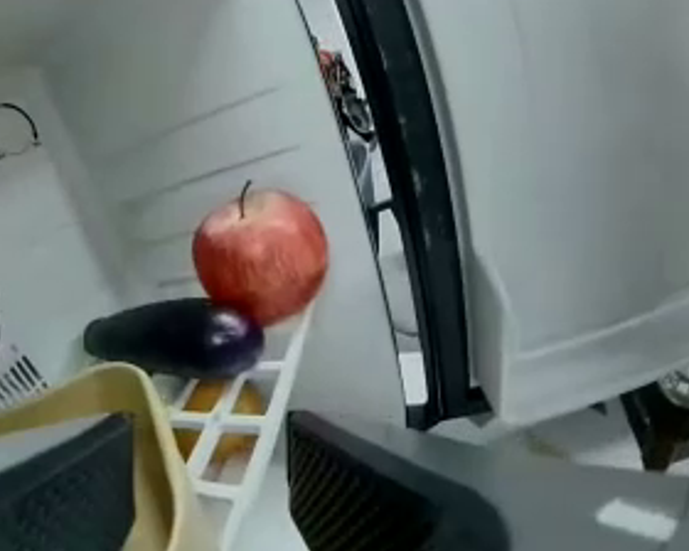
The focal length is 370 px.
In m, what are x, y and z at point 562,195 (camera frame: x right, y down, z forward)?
(0.161, -0.054, 0.268)

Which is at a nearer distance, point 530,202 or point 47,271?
point 47,271

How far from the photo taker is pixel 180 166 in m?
0.243

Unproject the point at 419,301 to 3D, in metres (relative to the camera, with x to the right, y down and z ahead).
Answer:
(0.057, 0.020, 0.294)

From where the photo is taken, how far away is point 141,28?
0.189m

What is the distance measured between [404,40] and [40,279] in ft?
0.943

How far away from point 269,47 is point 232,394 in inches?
8.01

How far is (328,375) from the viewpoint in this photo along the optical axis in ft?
1.140

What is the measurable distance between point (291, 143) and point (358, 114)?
0.158ft

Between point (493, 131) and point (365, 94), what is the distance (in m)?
0.089

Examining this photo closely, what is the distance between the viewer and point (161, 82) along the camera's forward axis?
21.0 centimetres

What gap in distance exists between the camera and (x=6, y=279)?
0.174 meters

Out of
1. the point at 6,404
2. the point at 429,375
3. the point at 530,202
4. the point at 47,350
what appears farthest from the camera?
the point at 429,375

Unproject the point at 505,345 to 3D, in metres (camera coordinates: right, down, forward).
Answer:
(0.119, 0.051, 0.280)

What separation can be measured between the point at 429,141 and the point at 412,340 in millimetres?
177

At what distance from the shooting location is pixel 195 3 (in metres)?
0.183

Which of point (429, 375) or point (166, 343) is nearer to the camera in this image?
point (166, 343)

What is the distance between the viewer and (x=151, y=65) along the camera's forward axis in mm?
204

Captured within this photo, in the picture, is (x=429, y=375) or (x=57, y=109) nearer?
(x=57, y=109)

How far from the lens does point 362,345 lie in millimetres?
325

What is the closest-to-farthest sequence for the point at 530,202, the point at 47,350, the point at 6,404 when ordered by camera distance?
1. the point at 6,404
2. the point at 47,350
3. the point at 530,202

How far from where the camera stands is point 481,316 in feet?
0.957

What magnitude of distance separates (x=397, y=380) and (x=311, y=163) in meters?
0.207
